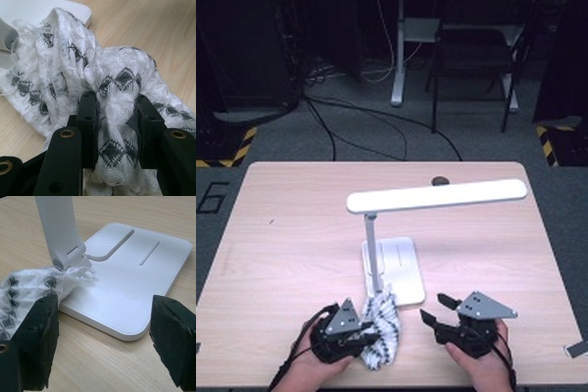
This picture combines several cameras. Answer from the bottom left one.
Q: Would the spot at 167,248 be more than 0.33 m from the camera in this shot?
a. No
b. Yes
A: a.
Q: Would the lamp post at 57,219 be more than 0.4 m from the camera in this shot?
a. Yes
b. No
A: b.
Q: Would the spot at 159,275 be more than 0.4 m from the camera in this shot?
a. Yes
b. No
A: b.
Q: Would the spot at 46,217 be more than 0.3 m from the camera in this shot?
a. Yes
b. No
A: b.
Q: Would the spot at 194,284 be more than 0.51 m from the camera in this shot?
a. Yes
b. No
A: b.
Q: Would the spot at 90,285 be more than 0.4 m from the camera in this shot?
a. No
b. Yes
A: a.
